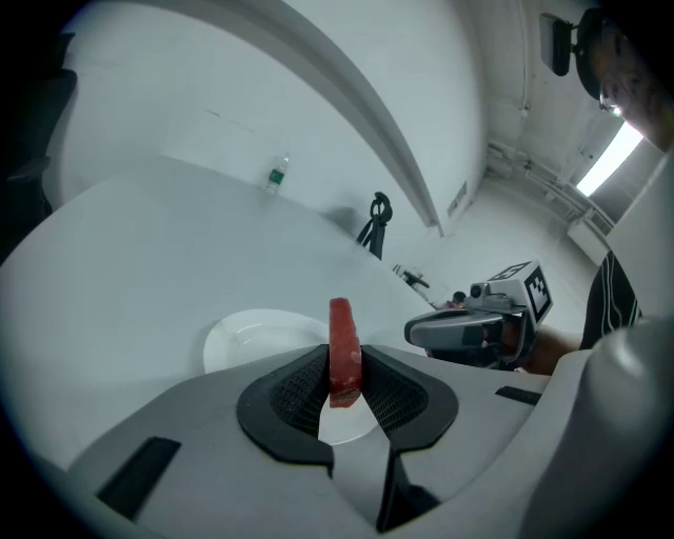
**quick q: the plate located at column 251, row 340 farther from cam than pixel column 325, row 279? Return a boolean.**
false

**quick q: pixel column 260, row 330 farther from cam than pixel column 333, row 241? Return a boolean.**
false

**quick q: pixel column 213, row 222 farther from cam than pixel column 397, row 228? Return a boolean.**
false

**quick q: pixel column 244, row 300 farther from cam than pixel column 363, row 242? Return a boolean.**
false

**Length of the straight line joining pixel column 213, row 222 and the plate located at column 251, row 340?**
roughly 9.5 inches

